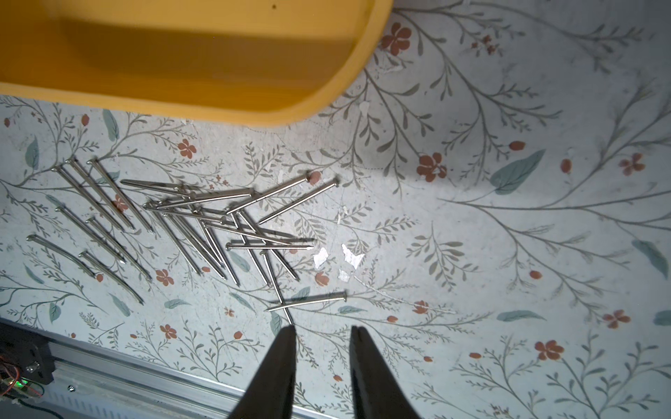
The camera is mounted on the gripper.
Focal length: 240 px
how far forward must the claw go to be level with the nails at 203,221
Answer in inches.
4.2 inches
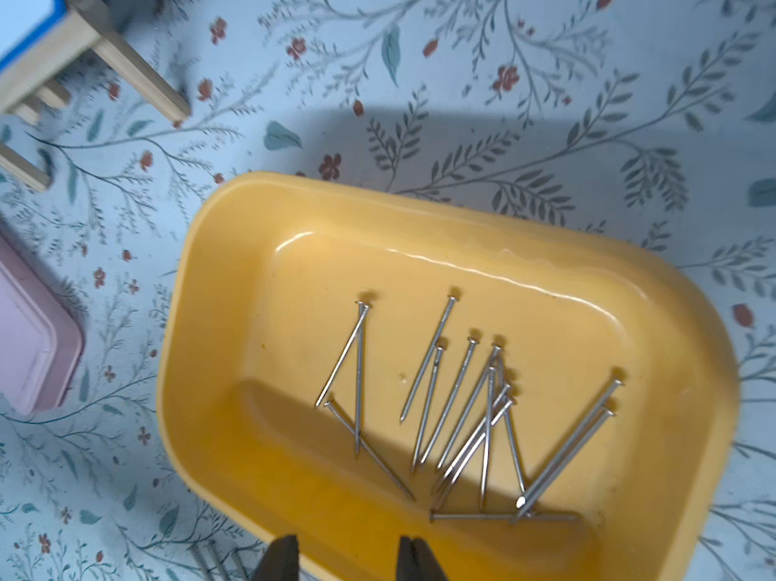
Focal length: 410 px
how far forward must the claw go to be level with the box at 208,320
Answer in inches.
6.3 inches
